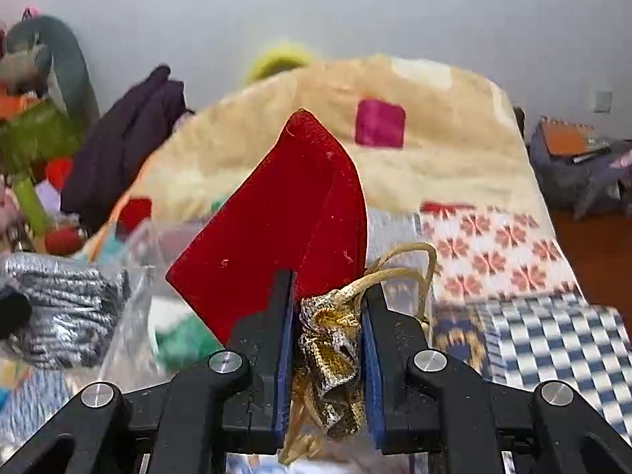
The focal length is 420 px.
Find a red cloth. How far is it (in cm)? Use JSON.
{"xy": [296, 214], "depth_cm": 13.5}
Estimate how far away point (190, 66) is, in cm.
158.2
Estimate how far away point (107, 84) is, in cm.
166.1
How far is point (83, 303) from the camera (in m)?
0.164
